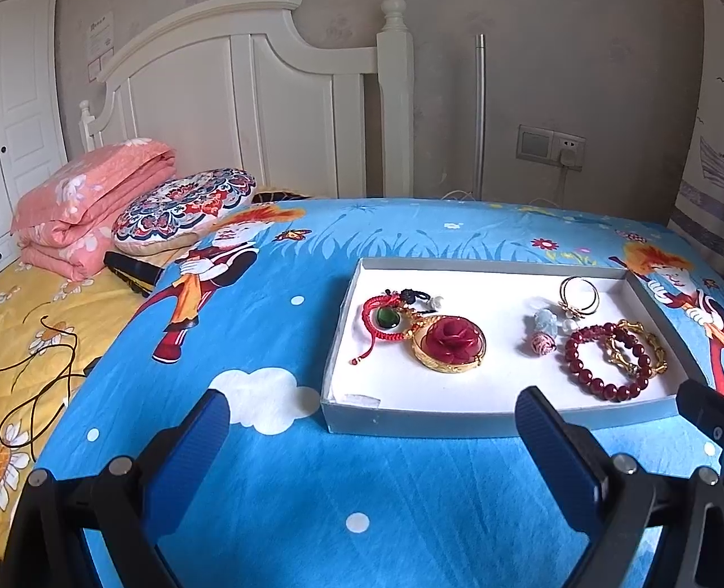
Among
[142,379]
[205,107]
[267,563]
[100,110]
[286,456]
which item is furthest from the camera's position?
[100,110]

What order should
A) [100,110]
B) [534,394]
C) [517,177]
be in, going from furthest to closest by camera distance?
[100,110] > [517,177] > [534,394]

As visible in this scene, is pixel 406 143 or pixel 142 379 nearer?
pixel 142 379

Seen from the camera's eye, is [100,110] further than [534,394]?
Yes

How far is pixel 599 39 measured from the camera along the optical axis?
19.82 inches

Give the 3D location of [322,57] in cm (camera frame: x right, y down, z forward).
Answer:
(-10.5, -59.5, 72.6)

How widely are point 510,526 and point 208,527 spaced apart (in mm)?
171

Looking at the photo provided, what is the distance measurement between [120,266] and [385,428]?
0.757m

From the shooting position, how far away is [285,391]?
24.2 cm

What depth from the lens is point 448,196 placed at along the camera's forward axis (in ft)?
2.837

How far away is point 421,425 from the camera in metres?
0.192

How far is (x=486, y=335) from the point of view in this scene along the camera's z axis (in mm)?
272

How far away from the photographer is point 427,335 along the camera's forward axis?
25.7 centimetres

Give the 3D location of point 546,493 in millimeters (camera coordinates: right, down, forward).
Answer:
(108, 118, 160)

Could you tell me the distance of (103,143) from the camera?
1.154 meters

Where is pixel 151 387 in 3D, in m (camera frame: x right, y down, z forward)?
(-0.175, 0.077, 0.245)

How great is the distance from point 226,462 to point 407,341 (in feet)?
0.533

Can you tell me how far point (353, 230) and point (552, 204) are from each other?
2.032 ft

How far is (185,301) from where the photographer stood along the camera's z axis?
1.123 feet

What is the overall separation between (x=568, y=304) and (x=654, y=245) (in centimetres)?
32.7

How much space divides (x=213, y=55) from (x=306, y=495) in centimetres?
112.1

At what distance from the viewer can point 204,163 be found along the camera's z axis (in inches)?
40.21

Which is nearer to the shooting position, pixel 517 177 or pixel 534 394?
pixel 534 394
